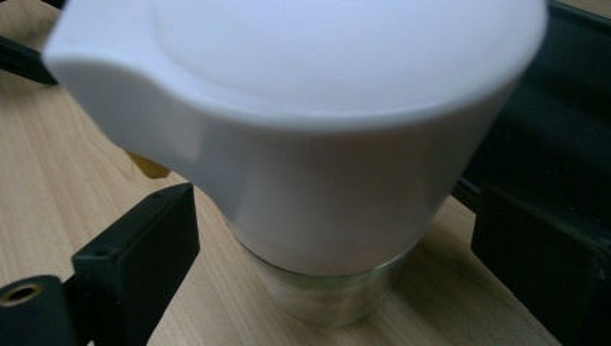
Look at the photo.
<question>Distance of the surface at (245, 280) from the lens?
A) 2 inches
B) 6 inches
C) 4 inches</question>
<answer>B) 6 inches</answer>
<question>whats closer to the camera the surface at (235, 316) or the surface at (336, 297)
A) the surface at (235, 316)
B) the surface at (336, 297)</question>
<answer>B) the surface at (336, 297)</answer>
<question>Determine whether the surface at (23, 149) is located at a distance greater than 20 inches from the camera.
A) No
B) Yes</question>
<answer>A) No</answer>
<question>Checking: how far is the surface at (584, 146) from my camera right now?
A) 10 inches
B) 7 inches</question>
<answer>B) 7 inches</answer>
